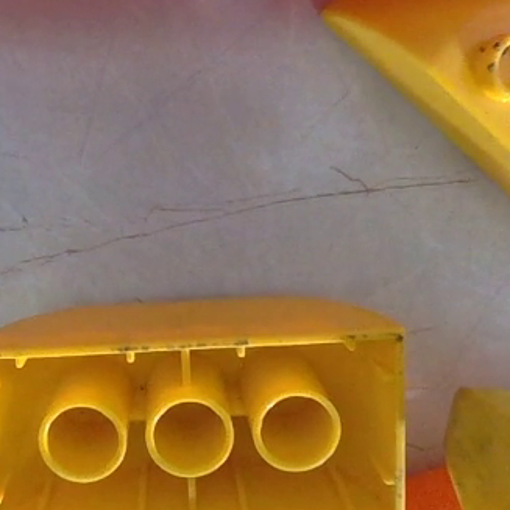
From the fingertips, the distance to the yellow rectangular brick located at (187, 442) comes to 0.4 cm.
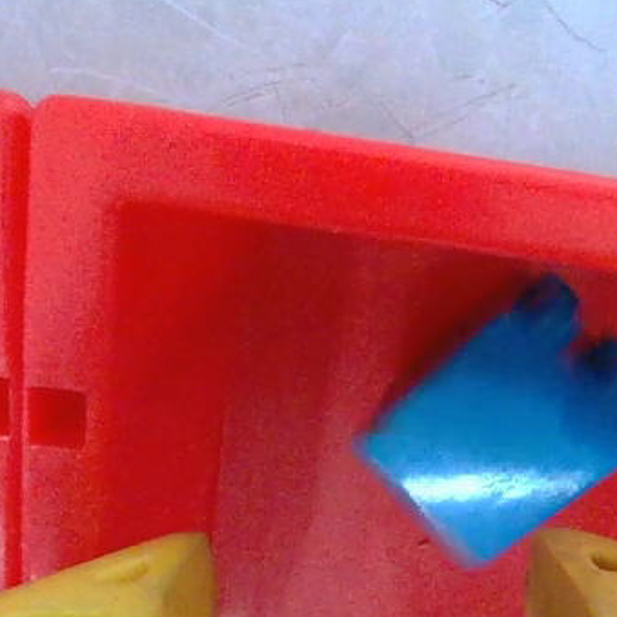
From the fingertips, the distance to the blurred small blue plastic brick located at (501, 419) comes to 4.2 cm.
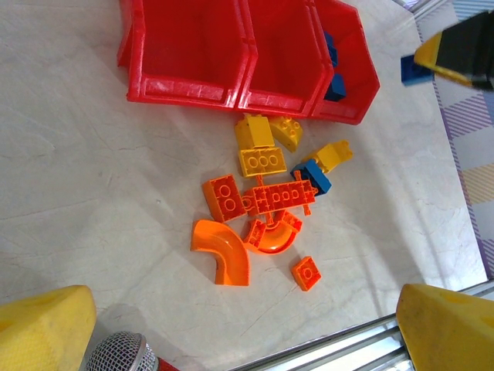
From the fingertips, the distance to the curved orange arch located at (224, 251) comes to 23.2 cm.
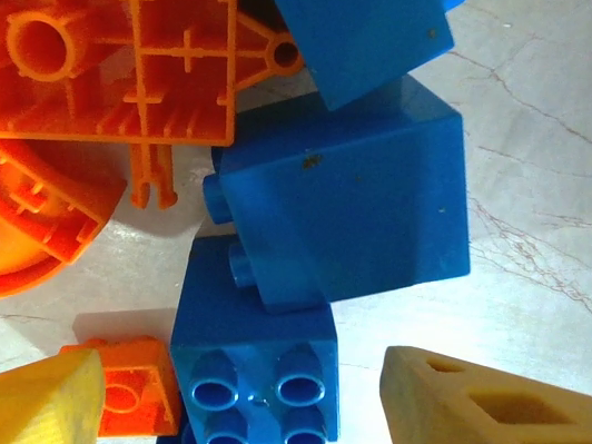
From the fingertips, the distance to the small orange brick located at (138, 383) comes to 5.0 cm.
